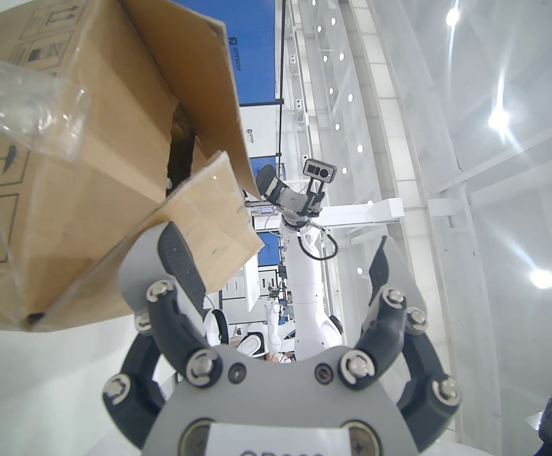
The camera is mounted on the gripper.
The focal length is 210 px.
Out of pixel (506, 245) and pixel (350, 131), closest to the camera is pixel (506, 245).
The Euclidean distance from pixel (492, 324) to pixel (397, 159) measures 3.6 metres.
Pixel (344, 54) is at a depth of 5.5 metres.
